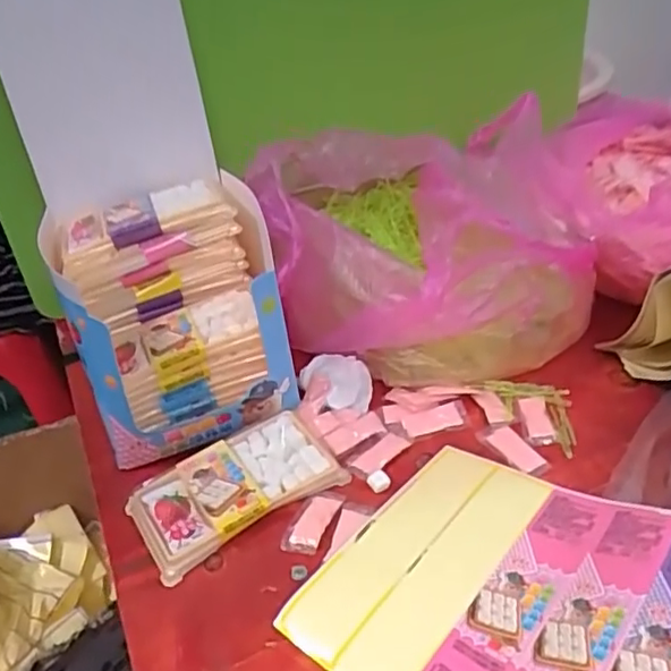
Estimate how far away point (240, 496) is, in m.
0.453
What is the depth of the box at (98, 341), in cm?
53.3
